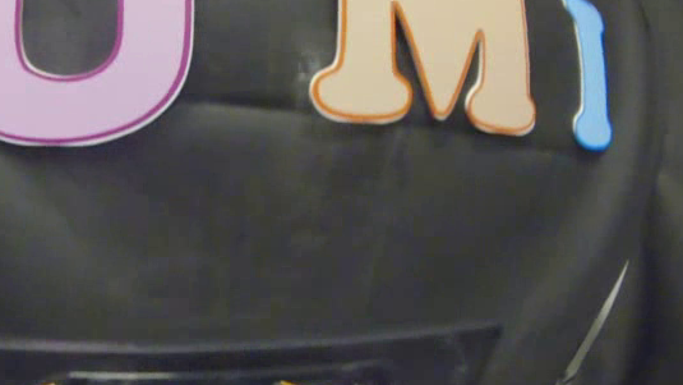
Question: How far does the black cloth wall at pixel (183, 232) lie from the point of view of this shot?
Answer: 37.5 cm.

Question: How far does the surface at (258, 23) lie from the point of view of this shot?
Answer: 33.7 cm.

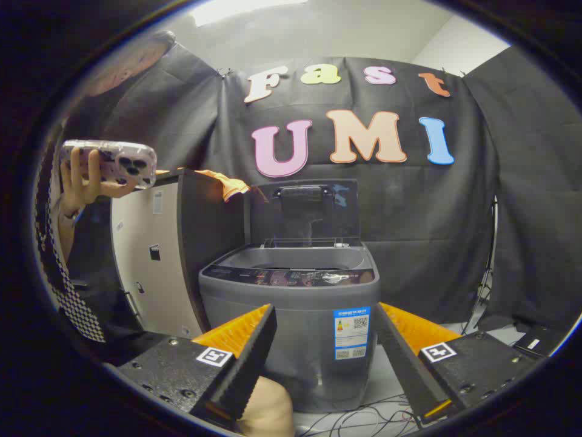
Question: How far does the small grey top-loading washing machine at pixel (292, 315) lie from the point of view of this shot?
Answer: 31.3 cm.

Question: How far does the surface at (439, 237) lie from the point of view of this shot?
Answer: 67.1 cm.

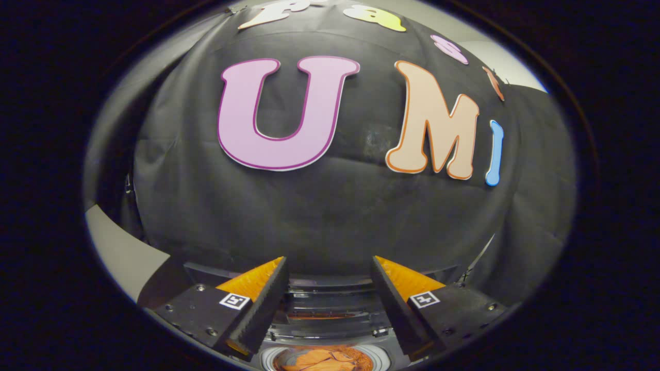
Question: How far does the black cloth wall at pixel (330, 217) lie from the point of view of this shot?
Answer: 36.8 cm.

Question: How far does the surface at (445, 117) lie from the point of view of this shot?
Answer: 28.6 cm.

